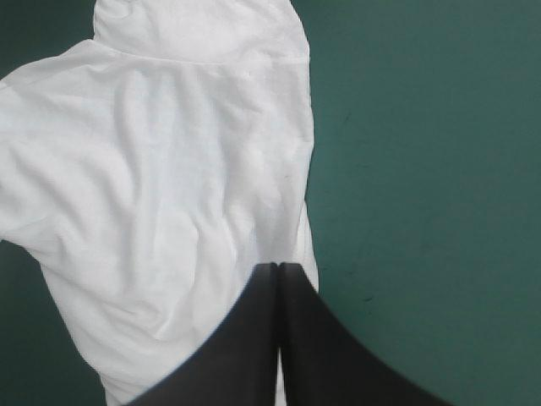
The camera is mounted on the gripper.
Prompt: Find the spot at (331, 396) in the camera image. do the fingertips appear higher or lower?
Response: higher

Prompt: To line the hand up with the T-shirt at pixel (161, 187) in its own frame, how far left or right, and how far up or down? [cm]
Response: left by 9.2 centimeters, down by 5.3 centimeters

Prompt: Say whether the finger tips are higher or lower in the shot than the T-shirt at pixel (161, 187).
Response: lower

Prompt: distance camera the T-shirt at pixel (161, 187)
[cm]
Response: 34.7 centimeters

